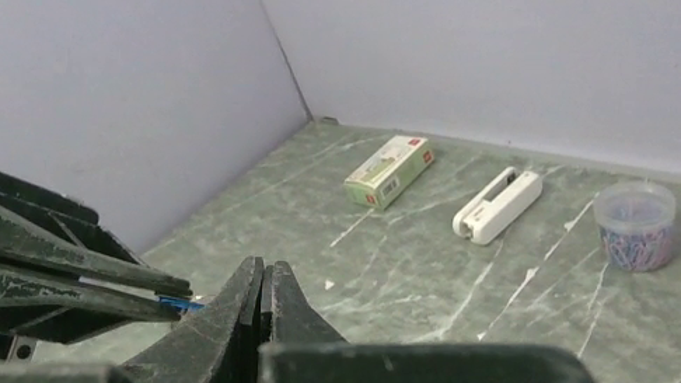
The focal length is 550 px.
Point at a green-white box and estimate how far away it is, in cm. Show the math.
Pixel: (384, 176)
Edge pixels: (355, 202), (426, 139)
Size in the image = sqrt((426 - 355)^2 + (202 - 139)^2) = 95 px
Real size: about 12.2 cm
Distance = focal length * real size / size in the image = 550 * 12.2 / 95 = 70.6 cm
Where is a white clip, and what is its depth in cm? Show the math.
Pixel: (516, 190)
Edge pixels: (464, 236), (532, 173)
Size in the image = sqrt((532 - 464)^2 + (236 - 173)^2) = 93 px
Real size: about 10.2 cm
Distance = focal length * real size / size in the image = 550 * 10.2 / 93 = 60.3 cm
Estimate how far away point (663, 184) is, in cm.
53.4
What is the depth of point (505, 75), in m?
0.644
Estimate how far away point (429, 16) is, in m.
0.669
